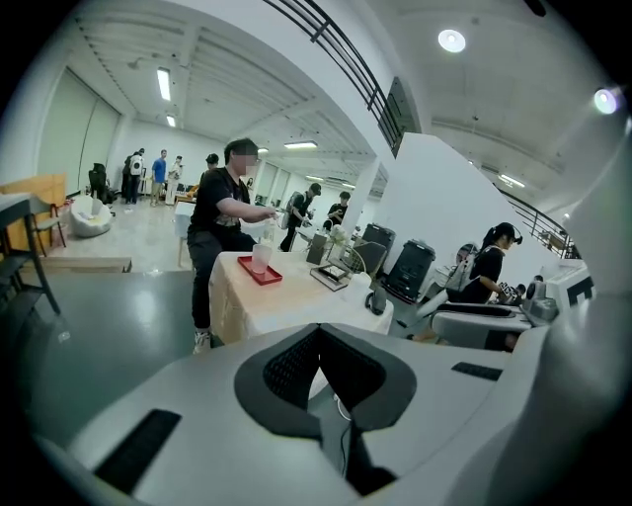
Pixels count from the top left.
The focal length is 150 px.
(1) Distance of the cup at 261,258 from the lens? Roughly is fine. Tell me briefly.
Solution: The scene depth at the cup at 261,258 is 2 feet.
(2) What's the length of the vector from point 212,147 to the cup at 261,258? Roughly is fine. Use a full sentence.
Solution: In the real scene, point 212,147 and the cup at 261,258 are separated by 18 feet, point to point.
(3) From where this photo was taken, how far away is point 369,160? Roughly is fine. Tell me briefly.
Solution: The camera is separated from point 369,160 by 9 feet.
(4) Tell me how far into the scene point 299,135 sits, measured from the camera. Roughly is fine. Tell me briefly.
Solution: Point 299,135 appears at a camera distance of 11 feet.
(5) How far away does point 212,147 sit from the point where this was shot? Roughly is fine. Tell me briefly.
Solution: The distance between the lens and point 212,147 is 12 feet.
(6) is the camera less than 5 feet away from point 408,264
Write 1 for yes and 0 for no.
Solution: 0
